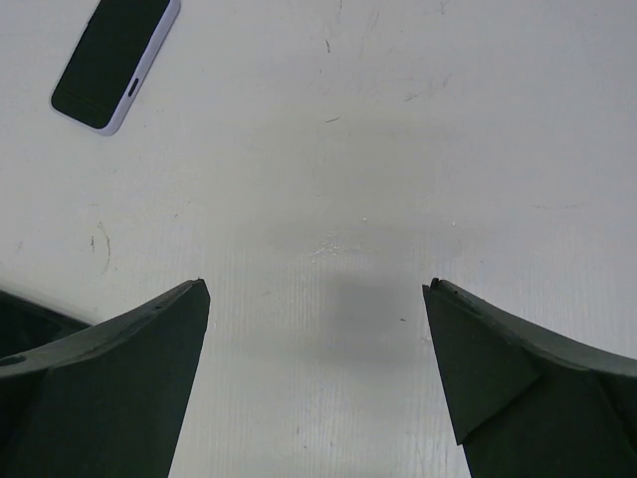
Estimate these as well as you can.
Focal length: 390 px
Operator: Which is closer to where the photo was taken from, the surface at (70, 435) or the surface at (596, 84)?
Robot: The surface at (70, 435)
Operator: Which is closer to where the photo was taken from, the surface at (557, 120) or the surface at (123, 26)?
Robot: The surface at (557, 120)
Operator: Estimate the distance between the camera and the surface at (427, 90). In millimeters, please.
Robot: 320 mm
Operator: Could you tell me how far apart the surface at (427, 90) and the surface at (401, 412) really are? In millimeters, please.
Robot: 258 mm
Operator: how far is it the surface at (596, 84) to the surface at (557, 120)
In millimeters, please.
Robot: 41 mm
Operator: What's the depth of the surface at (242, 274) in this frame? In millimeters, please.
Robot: 326 mm
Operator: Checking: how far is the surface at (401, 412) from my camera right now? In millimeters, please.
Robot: 292 mm
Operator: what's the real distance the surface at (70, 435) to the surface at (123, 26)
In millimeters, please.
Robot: 405 mm
